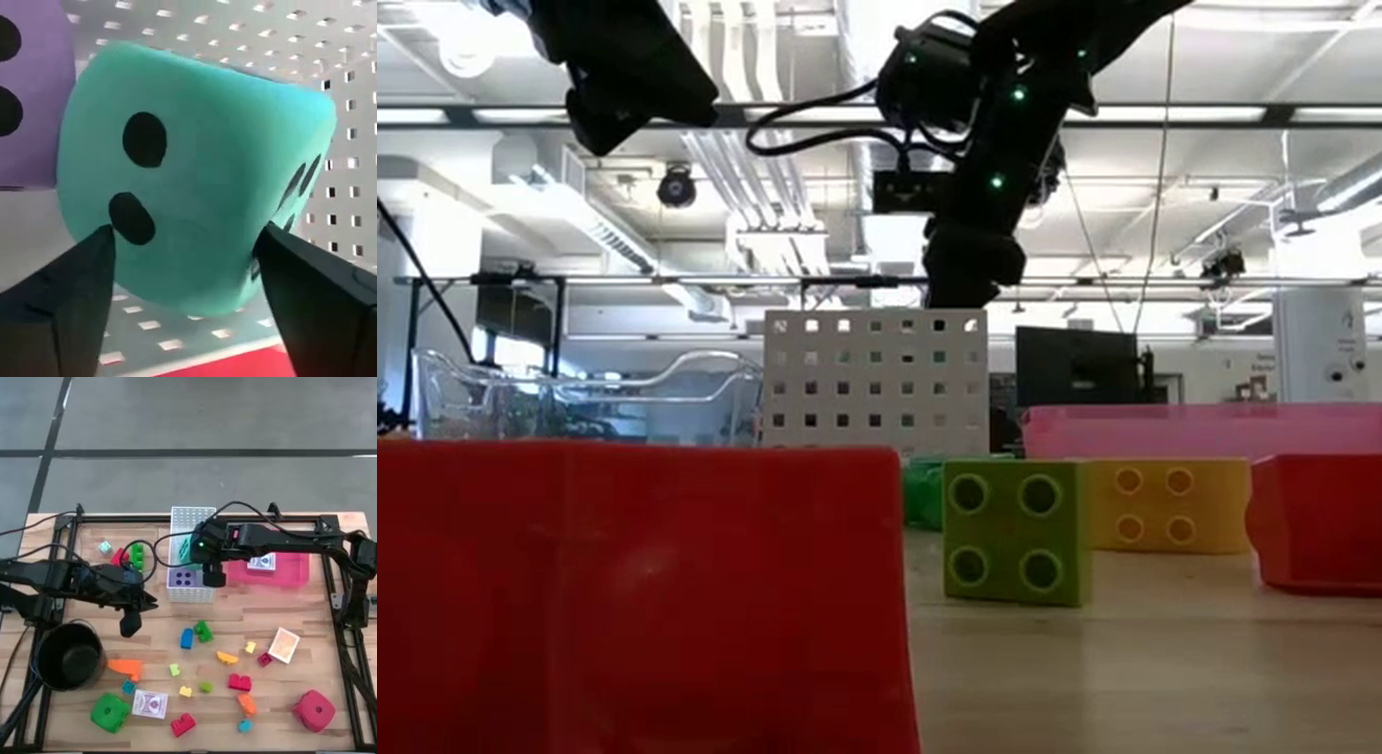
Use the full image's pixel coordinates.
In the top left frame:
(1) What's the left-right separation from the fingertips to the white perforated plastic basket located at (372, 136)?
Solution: right by 4.9 inches
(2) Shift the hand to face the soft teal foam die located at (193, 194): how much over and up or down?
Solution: left by 0.1 inches and up by 0.8 inches
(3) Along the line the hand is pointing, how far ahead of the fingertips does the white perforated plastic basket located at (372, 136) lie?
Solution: 4.8 inches
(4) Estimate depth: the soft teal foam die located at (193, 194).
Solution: 3.7 inches
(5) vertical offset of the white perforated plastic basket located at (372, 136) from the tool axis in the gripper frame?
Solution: up by 0.4 inches
